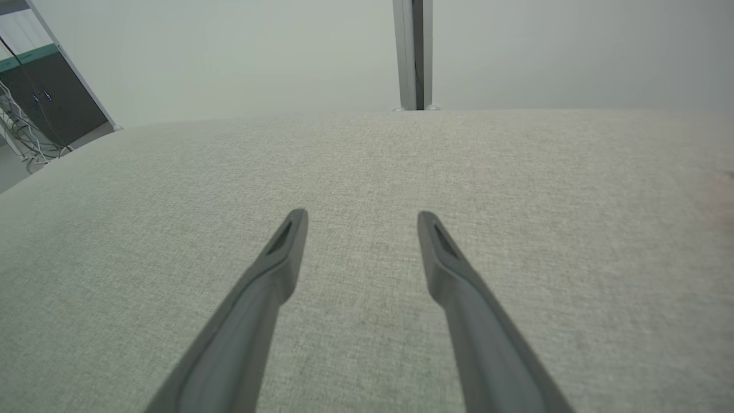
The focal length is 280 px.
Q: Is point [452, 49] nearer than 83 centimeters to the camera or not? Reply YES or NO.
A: YES
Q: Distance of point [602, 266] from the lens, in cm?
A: about 15 centimeters
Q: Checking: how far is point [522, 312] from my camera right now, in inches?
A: about 5 inches
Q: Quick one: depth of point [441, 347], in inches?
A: about 5 inches
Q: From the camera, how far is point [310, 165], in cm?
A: about 27 centimeters
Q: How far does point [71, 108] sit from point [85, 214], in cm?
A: about 160 centimeters
